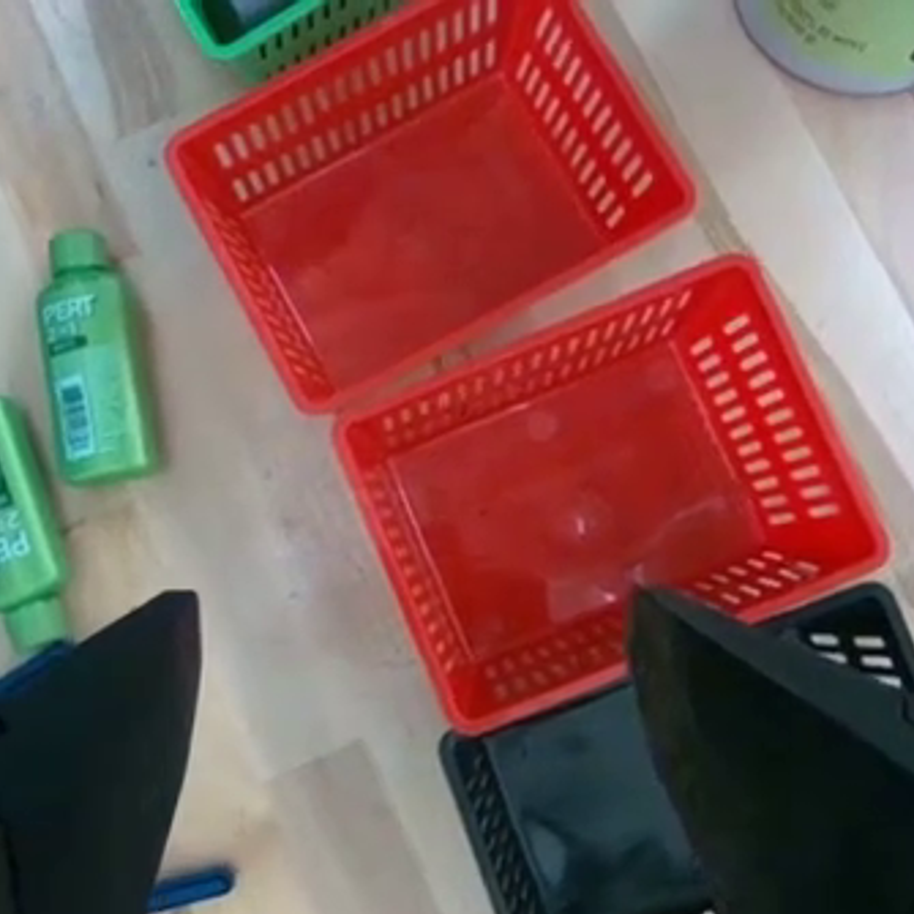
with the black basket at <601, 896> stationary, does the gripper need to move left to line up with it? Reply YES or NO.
NO

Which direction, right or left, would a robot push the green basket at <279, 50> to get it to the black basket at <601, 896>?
right

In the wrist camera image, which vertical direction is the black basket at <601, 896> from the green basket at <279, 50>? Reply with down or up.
down

